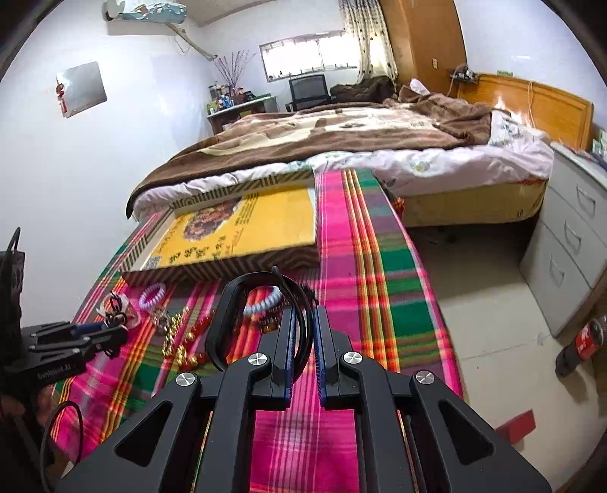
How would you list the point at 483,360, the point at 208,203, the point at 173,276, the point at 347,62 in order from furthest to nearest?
1. the point at 347,62
2. the point at 483,360
3. the point at 208,203
4. the point at 173,276

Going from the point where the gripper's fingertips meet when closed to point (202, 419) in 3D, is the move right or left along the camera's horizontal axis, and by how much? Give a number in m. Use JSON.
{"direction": "left", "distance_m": 0.032}

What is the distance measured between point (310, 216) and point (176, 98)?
7.750ft

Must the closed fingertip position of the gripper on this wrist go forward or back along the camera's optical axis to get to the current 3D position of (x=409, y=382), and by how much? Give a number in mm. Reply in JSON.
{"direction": "back", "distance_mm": 64}

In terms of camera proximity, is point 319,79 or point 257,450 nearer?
point 257,450

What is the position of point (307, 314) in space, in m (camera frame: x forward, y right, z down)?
(0.119, 0.003, 0.031)

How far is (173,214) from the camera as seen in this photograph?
46.3cm

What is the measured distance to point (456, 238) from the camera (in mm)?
916

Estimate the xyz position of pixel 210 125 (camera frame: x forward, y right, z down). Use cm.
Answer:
(229.9, -107.5, -152.6)

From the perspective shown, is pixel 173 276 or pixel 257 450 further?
pixel 173 276

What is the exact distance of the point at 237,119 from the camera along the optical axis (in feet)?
7.795

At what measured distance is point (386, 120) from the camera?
107.7cm

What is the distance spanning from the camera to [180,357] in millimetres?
195

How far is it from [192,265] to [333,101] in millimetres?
2570

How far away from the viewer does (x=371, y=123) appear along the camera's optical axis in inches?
41.31

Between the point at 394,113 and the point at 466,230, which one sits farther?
the point at 394,113

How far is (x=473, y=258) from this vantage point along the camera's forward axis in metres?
0.809

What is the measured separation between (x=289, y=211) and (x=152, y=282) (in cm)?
24.6

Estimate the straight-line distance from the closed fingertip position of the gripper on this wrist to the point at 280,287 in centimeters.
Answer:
2.3

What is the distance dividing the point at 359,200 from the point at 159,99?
2212 mm

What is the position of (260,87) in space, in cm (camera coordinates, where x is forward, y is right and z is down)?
(230.8, -50.2, -206.9)

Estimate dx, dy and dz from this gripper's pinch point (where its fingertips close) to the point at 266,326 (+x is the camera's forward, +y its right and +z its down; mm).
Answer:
(84, -34, 32)

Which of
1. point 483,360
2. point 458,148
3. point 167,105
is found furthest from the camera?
point 167,105

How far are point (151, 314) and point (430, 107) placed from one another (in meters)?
1.761

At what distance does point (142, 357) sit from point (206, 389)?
0.735 feet

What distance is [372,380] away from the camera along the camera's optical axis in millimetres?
63

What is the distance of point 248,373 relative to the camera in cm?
6.8
